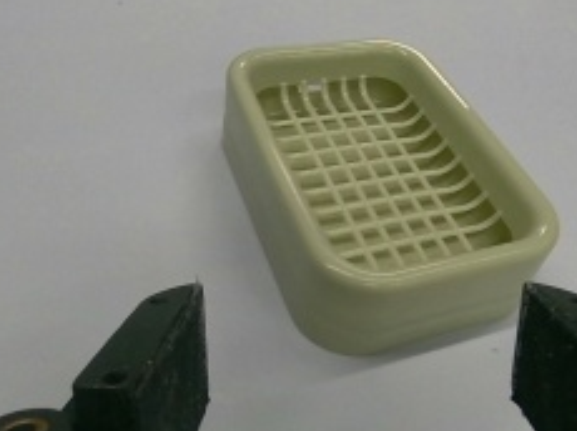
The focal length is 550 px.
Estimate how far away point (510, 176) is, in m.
0.181
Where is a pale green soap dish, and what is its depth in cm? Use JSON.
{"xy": [405, 219], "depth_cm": 18.5}
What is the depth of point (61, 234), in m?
0.185
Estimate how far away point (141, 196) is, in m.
0.200
